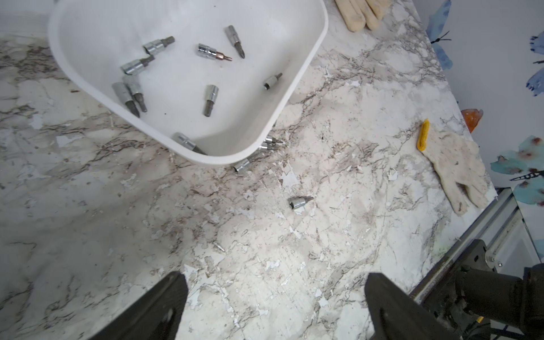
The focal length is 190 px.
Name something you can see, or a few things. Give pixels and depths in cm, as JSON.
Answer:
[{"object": "work glove", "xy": [453, 165], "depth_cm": 37.0}]

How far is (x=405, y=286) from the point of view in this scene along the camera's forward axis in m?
0.280

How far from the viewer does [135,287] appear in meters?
0.166

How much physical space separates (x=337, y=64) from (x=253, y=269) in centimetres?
31.2

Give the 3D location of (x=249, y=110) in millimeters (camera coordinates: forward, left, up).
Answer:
(237, 31, 73)

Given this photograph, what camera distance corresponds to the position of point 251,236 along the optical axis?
0.211 metres

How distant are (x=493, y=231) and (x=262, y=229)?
494 mm

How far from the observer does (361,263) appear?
25.8cm

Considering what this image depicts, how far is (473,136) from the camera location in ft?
1.557

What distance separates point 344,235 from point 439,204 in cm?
22.2

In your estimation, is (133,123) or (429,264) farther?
(429,264)

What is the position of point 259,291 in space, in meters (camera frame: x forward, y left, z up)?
(0.203, 0.016, -0.118)

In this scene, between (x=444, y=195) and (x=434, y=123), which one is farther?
(x=434, y=123)

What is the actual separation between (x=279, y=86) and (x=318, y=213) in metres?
0.168

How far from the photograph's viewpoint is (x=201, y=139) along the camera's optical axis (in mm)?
209

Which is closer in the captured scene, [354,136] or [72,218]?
[72,218]

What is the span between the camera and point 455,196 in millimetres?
358

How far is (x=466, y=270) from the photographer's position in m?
0.306
